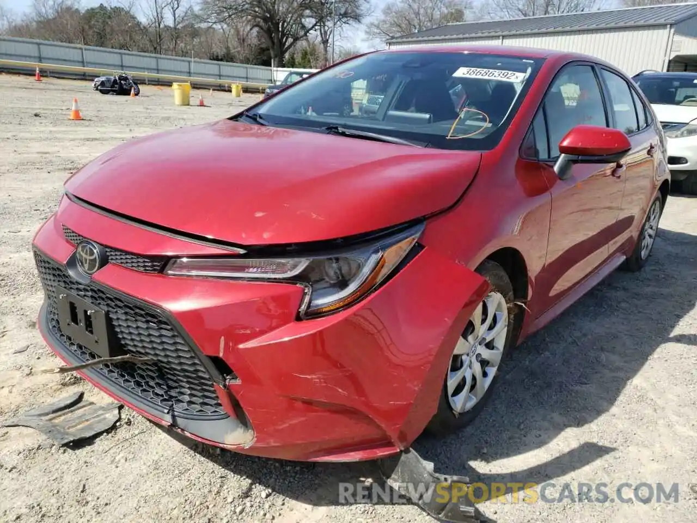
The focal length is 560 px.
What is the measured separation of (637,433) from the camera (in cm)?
254

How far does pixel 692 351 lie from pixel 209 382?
2.99 metres

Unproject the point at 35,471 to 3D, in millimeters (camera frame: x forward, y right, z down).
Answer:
(2080, -1155, 775)

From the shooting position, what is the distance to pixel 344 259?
1.72 meters

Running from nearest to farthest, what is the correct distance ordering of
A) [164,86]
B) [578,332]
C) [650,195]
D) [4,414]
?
[4,414] → [578,332] → [650,195] → [164,86]

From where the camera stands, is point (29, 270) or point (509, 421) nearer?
point (509, 421)

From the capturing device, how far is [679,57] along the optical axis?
81.2 feet

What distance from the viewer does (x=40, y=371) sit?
2646mm

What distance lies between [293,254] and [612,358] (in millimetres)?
2358

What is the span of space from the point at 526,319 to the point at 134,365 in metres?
1.73

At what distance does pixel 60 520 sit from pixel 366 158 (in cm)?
164

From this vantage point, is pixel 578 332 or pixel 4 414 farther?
pixel 578 332

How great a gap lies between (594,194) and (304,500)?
7.18 ft

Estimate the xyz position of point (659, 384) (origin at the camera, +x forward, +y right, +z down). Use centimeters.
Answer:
(298, 165, 65)

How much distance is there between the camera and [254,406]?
5.67 ft

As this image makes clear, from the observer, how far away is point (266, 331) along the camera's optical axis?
5.43ft

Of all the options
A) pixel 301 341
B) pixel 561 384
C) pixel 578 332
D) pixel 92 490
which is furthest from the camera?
pixel 578 332

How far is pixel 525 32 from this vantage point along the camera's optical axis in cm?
2908

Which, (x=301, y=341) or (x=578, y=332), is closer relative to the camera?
(x=301, y=341)

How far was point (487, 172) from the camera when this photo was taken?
2229 mm

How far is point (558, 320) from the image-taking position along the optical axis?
3699mm

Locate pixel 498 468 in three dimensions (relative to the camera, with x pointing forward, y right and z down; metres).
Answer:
(2.25, 0.60, 0.83)

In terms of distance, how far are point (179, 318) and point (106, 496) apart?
81 centimetres
